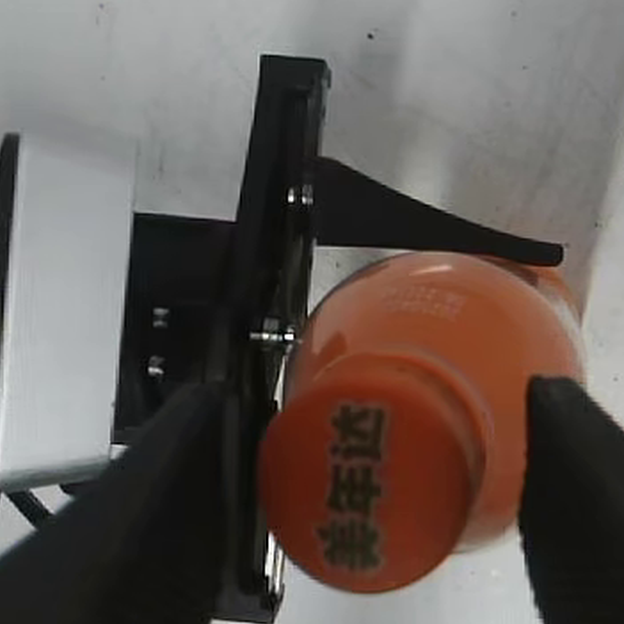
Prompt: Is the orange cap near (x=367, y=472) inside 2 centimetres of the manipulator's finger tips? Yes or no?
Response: yes

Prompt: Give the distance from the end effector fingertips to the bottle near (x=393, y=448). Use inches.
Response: 0.4

